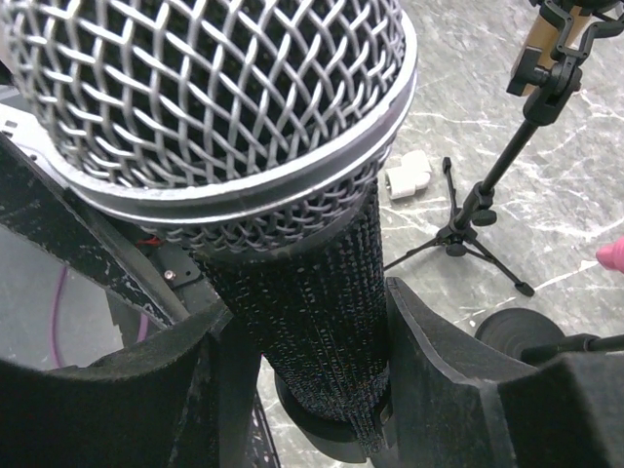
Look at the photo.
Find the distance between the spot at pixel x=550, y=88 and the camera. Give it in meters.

0.226 meters.

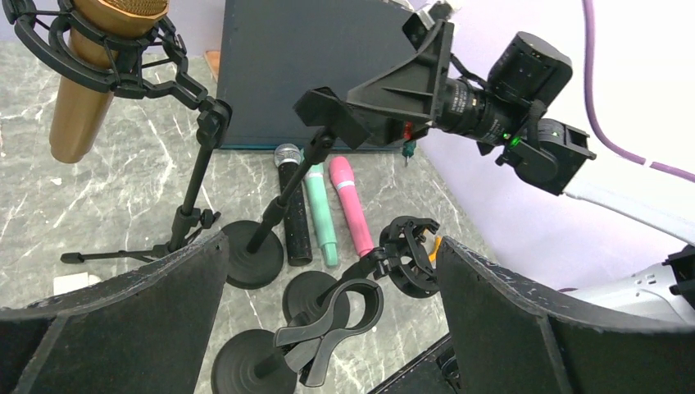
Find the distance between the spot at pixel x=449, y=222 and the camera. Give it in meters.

0.841 meters.

